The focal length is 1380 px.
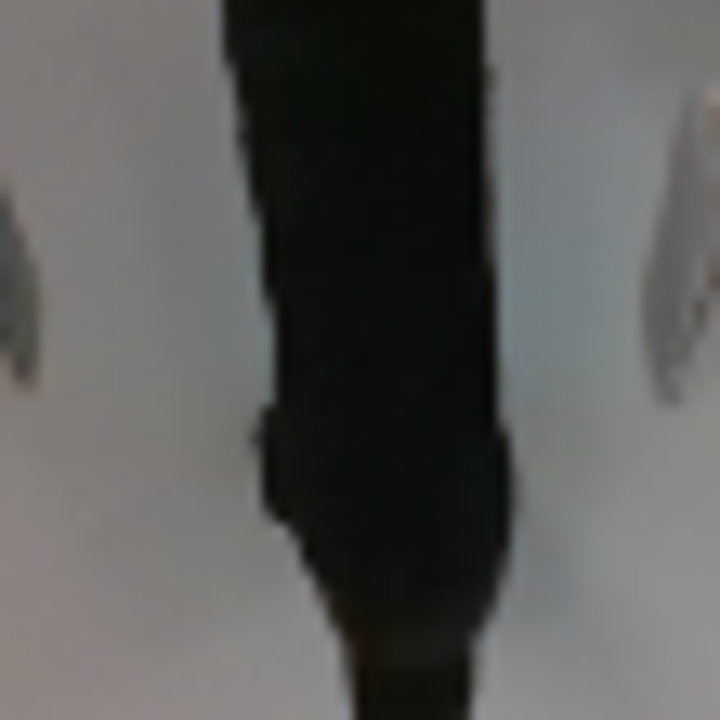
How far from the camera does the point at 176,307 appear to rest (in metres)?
0.26

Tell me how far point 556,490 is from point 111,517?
92 millimetres

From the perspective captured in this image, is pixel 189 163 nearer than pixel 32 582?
Yes

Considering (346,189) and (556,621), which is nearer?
(346,189)

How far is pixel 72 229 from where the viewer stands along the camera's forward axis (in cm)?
24.7

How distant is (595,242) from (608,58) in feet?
0.12

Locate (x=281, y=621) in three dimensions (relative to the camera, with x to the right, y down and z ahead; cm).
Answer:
(-1.7, 5.7, 30.3)

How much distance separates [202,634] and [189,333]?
0.08 metres

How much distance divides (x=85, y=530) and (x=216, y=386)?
0.163ft

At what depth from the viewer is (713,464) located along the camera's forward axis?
274 mm

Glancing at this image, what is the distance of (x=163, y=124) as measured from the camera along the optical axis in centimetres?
22.9

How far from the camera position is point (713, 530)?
28.4cm

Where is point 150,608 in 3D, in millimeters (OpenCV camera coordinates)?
(-45, 54, 302)

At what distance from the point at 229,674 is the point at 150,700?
0.02m

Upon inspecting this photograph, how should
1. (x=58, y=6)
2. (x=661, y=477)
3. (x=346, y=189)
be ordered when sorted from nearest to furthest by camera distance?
(x=346, y=189)
(x=58, y=6)
(x=661, y=477)

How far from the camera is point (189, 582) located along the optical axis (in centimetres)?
29.7

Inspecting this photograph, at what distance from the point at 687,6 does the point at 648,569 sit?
0.13 meters

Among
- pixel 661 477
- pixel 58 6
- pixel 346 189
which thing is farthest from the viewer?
pixel 661 477

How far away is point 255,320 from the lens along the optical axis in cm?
25.6

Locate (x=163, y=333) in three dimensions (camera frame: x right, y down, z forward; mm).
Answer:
(-37, -5, 259)

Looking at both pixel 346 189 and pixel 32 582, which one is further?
pixel 32 582

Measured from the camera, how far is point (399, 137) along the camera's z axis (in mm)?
157

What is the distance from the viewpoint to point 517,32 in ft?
0.72
